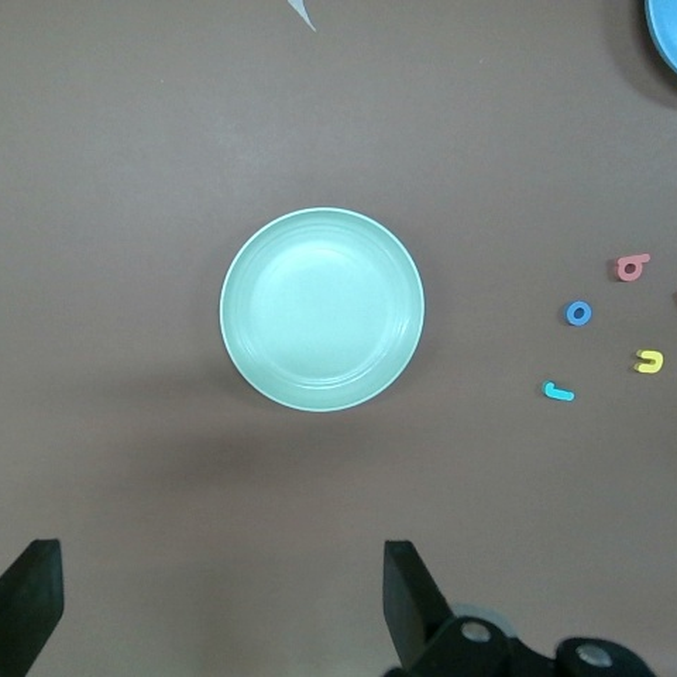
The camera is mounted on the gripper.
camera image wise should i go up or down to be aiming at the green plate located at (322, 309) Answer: up
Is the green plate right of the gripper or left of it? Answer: right
